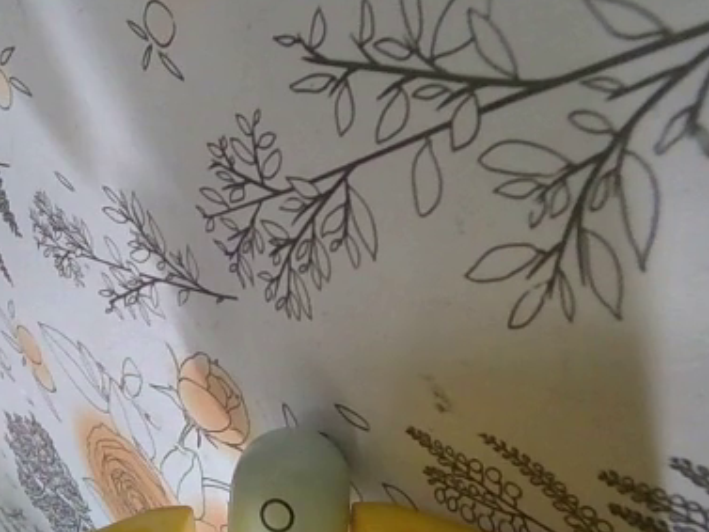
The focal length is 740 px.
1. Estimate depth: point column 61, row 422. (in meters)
0.170
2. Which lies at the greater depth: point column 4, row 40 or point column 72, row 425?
point column 72, row 425
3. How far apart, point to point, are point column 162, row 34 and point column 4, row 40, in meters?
0.045
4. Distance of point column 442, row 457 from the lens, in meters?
0.082
